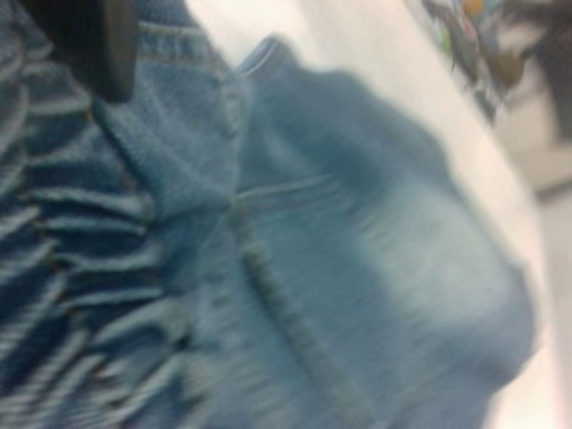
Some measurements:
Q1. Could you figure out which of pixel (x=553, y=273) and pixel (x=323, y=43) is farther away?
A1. Pixel (x=553, y=273) is further away.

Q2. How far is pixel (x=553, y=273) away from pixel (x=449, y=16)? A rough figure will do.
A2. Close to 1752mm.

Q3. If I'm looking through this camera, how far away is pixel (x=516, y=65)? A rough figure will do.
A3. The camera is 2715mm from pixel (x=516, y=65).

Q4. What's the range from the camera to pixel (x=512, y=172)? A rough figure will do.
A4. 893mm or so.

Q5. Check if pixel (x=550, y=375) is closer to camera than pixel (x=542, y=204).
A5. yes

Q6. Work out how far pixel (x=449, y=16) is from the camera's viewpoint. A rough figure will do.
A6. It's roughly 2264mm from the lens.

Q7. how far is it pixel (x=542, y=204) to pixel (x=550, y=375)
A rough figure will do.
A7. About 575mm.

